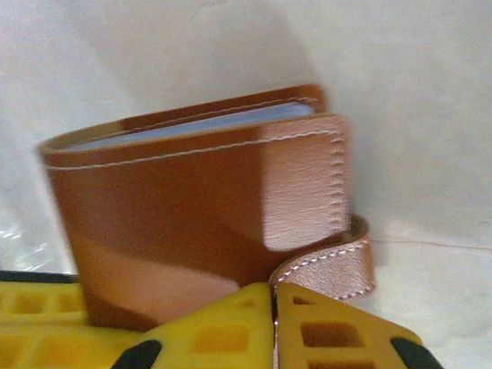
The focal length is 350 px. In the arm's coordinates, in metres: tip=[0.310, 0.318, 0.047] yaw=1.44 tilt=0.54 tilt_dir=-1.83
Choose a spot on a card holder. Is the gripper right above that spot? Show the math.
Card holder: at (193, 214)
Where the gripper would land: (326, 238)
Error right in the picture ≈ -0.017 m
Error up in the picture ≈ 0.026 m
Picture right, in the arm's axes = (cos(yaw), sin(yaw)) = (cos(1.44), sin(1.44)) = (0.130, 0.991)
Picture up, in the arm's axes = (-sin(yaw), cos(yaw)) = (-0.991, 0.130)
Move = error right × picture right + error up × picture up = -0.017 × (0.130, 0.991) + 0.026 × (-0.991, 0.130) = (-0.028, -0.013) m
Goal = tip + move = (0.310, 0.318) + (-0.028, -0.013) = (0.282, 0.305) m
Length of the move = √((-0.028)² + (-0.013)²) = 0.031 m
Lined up (within 0.02 m)? 0.031 ≥ 0.02, so no
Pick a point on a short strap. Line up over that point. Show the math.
Short strap: at (331, 264)
Where the gripper would land: (326, 238)
Error right in the picture ≈ 0.011 m
Error up in the picture ≈ 0.009 m (measured in the arm's xy plane; from this camera angle, the point appears below the landing spot)
Picture right, in the arm's axes = (cos(yaw), sin(yaw)) = (cos(1.44), sin(1.44)) = (0.130, 0.991)
Picture up, in the arm's axes = (-sin(yaw), cos(yaw)) = (-0.991, 0.130)
Move = error right × picture right + error up × picture up = 0.011 × (0.130, 0.991) + 0.009 × (-0.991, 0.130) = (-0.007, 0.012) m
Goal = tip + move = (0.310, 0.318) + (-0.007, 0.012) = (0.303, 0.330) m
Length of the move = √((-0.007)² + 0.012²) = 0.014 m
Lined up to begin with (within 0.02 m)? 0.014 < 0.02, so yes
